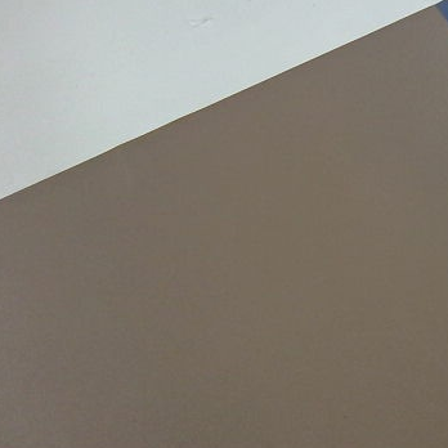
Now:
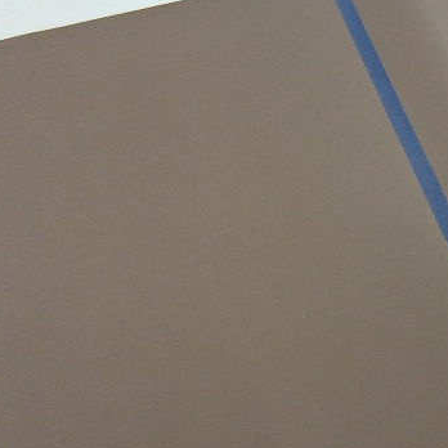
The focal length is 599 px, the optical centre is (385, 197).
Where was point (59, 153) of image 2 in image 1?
[238, 234]
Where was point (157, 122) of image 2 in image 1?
[320, 188]
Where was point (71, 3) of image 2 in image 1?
[180, 76]
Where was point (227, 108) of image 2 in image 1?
[382, 162]
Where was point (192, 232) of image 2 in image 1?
[383, 291]
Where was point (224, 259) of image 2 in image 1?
[421, 313]
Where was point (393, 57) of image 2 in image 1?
out of view
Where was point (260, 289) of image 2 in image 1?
out of view
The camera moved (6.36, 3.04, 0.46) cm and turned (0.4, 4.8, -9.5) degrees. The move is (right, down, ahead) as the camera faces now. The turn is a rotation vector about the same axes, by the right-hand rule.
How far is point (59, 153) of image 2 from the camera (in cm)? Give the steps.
Same point in image 1: (238, 234)
Lens distortion: small
Without the rotation = (238, 234) rotated by (-0.4, -4.8, 9.5) degrees = (179, 210)
Parallax in x = 179 - 59 = 120 px
Pixels from centre = 179 - 385 = -206 px
Depth = (focal length * move right - pixels from centre * move ahead) / parallax = (599 * 6.36 - (-206) * 0.46) / 120 = (3809.64 - (-94.76)) / 120 = 3904.4 / 120 = 32.5 cm
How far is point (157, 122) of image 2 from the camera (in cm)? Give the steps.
Same point in image 1: (320, 188)
Lens distortion: small
Without the rotation = (320, 188) rotated by (-0.4, -4.8, 9.5) degrees = (271, 177)
Parallax in x = 271 - 157 = 114 px
Pixels from centre = 271 - 385 = -114 px
Depth = (focal length * move right - pixels from centre * move ahead) / parallax = (599 * 6.36 - (-114) * 0.46) / 114 = (3809.64 - (-52.44)) / 114 = 3862.08 / 114 = 33.9 cm
